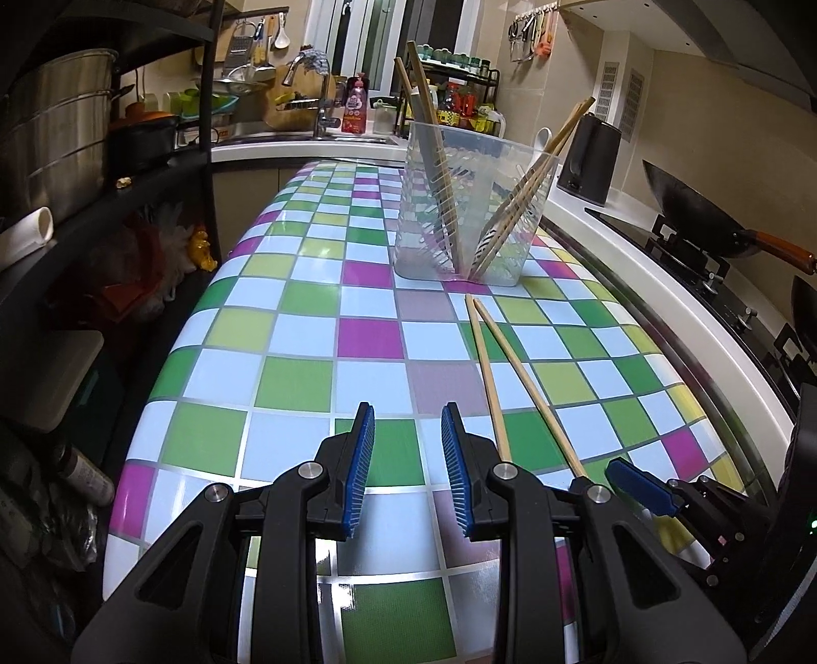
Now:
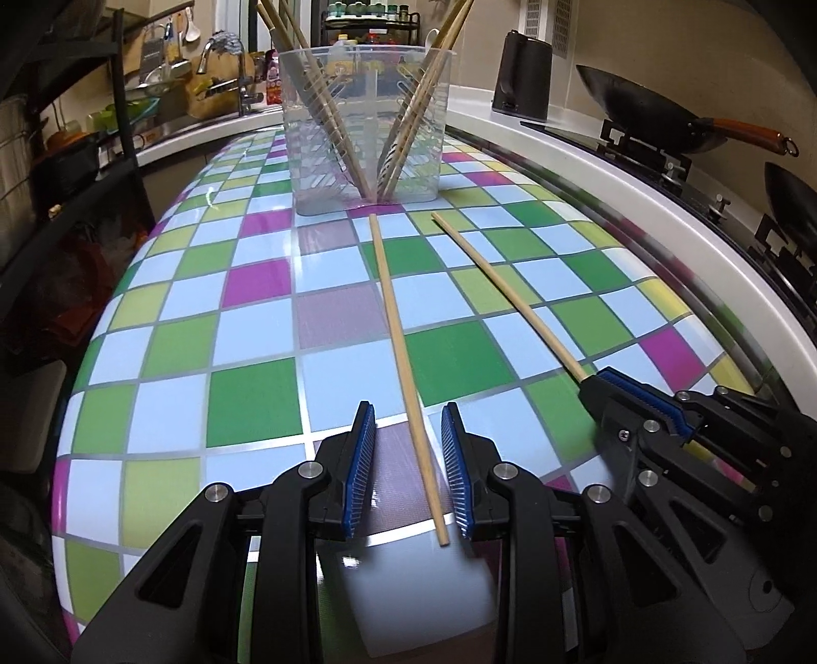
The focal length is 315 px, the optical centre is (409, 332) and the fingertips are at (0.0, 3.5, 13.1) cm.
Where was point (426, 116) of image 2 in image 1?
[526, 209]
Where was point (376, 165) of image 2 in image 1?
[473, 244]
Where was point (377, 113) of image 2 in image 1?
[479, 192]
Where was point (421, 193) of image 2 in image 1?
[505, 278]
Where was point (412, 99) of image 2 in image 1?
[518, 193]
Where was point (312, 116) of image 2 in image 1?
[433, 192]
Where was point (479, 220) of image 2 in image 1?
[552, 314]
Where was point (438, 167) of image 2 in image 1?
[519, 252]
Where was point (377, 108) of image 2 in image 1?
[480, 187]
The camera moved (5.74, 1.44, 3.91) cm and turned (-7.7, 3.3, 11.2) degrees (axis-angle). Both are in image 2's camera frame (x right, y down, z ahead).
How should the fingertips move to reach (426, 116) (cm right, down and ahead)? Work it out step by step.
Same point in image 1: (526, 209)
Lens distortion: too large to triangulate
Depth ≈ 23.3 cm
Right of the camera ≈ 1.5 cm
Down from the camera ≈ -19.3 cm
Offset = (right, down, depth) - fingertips = (1.5, -19.3, 23.3) - (0.0, 3.5, 13.1) = (1.5, -22.8, 10.2) cm
Between the fingers? no
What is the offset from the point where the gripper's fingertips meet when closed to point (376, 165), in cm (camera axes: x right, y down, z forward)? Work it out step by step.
Same point in image 1: (473, 244)
Lens distortion: too large to triangulate
Depth ≈ 25.5 cm
Right of the camera ≈ -3.0 cm
Down from the camera ≈ -15.1 cm
Offset = (right, down, depth) - fingertips = (-3.0, -15.1, 25.5) - (0.0, 3.5, 13.1) = (-3.0, -18.6, 12.4) cm
Between the fingers? no
